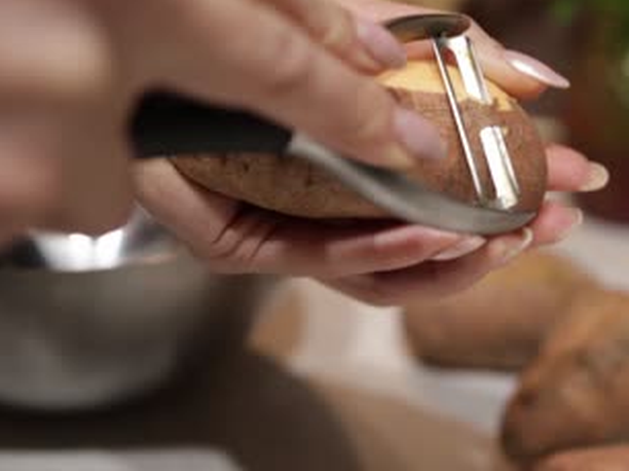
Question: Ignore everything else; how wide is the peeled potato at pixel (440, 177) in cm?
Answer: 5

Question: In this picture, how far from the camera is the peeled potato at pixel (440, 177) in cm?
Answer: 62

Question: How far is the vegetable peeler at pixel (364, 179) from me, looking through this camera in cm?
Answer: 56

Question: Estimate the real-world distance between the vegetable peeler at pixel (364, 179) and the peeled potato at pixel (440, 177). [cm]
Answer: 7

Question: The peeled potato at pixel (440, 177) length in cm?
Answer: 12

